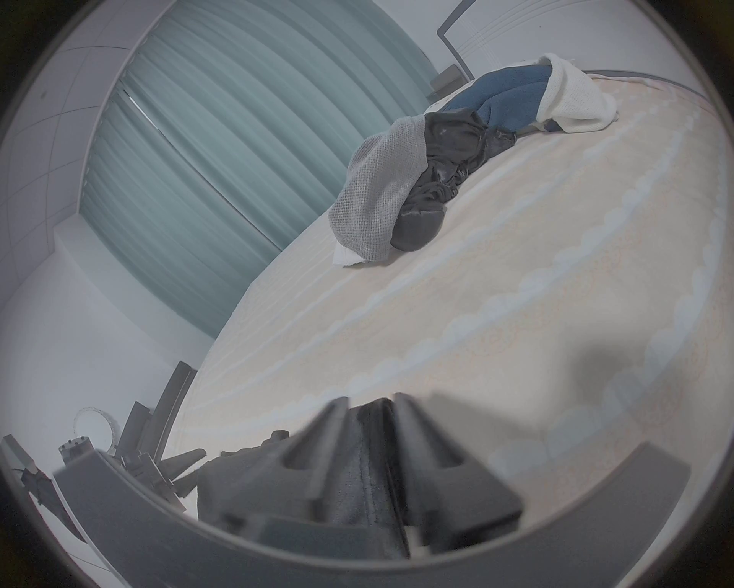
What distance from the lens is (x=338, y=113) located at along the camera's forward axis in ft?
3.175

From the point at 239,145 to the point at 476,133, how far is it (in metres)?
1.492

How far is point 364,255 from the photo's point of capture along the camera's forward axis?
0.695 ft

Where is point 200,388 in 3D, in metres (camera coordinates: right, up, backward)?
(-0.575, -0.326, -0.522)

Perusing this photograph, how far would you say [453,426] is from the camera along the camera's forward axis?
0.084 meters

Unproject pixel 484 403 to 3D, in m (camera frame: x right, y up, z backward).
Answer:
(0.058, -0.053, -0.081)

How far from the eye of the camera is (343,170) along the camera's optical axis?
3.907ft

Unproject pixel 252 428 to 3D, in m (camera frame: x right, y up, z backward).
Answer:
(-0.139, -0.161, -0.191)

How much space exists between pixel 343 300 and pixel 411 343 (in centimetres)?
12.2

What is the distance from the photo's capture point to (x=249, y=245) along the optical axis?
4.706ft

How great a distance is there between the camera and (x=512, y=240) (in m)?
0.127

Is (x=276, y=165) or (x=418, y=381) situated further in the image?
(x=276, y=165)

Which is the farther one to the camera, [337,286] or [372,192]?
[337,286]

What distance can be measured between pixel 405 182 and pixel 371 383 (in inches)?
8.12

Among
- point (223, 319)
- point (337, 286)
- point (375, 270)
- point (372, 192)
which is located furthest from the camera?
point (223, 319)

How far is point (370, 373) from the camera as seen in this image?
0.463ft

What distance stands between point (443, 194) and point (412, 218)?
0.236 feet

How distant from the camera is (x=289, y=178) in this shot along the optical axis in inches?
46.64

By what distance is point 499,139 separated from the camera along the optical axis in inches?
8.45

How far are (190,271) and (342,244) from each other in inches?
81.71

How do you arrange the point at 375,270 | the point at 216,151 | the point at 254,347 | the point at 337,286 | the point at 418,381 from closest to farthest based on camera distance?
1. the point at 418,381
2. the point at 375,270
3. the point at 337,286
4. the point at 254,347
5. the point at 216,151

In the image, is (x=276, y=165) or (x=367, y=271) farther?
(x=276, y=165)

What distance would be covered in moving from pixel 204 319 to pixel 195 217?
47.35 inches
